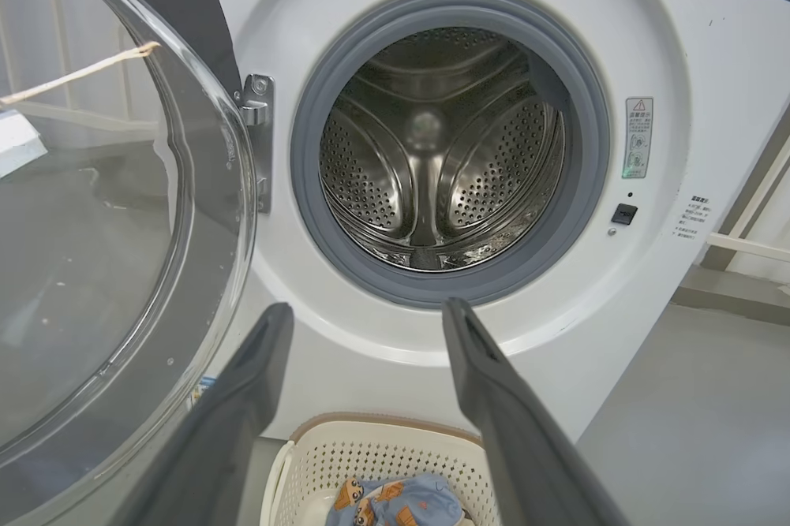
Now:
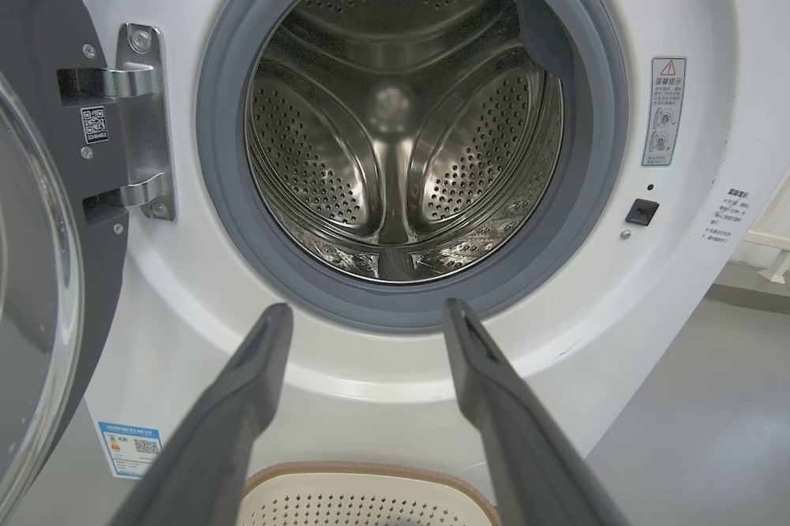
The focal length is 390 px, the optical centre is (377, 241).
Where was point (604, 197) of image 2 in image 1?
[593, 202]
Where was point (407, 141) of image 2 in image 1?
[438, 157]
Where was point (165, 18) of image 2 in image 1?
[278, 70]
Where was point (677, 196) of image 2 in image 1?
[652, 202]
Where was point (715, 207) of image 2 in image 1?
[682, 210]
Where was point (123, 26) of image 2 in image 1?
[249, 76]
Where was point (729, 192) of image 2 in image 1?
[692, 198]
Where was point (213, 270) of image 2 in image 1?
[290, 252]
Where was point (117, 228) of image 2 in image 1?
[235, 215]
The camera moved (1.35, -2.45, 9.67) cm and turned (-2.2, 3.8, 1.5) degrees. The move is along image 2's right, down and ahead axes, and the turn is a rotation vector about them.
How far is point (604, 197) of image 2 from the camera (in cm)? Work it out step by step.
Same point in image 1: (593, 202)
Lens distortion: small
Without the rotation = (593, 202) rotated by (2.2, -3.8, -1.5) degrees = (560, 183)
Shift in x = 560 - 604 = -44 px
Pixels from centre = 560 - 377 = 183 px
Depth = (focal length · move right - pixels from centre · move ahead) / shift = (390 · 1.35 - 183 · 9.67) / (-44) = (526.5 - 1769.61) / (-44) = -1243.11 / (-44) = 28.3 cm
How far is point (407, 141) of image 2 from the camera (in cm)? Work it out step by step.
Same point in image 1: (438, 157)
Lens distortion: small
Without the rotation = (438, 157) rotated by (2.2, -3.8, -1.5) degrees = (410, 141)
Shift in x = 410 - 407 = 3 px, too small to triangulate
Depth by eye ≈ 53.1 cm
